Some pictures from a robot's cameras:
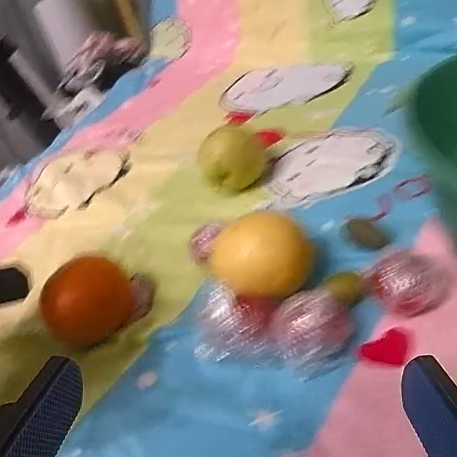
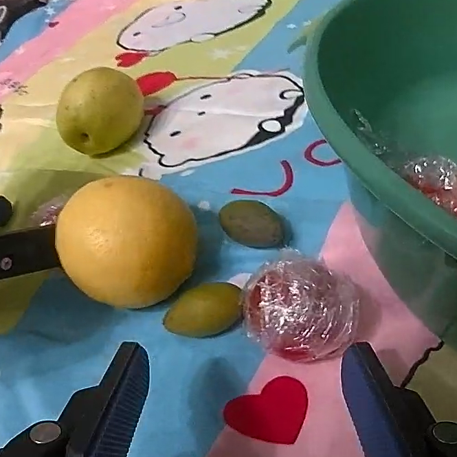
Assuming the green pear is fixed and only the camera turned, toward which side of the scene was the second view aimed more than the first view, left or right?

right

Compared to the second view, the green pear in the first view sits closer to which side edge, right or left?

right

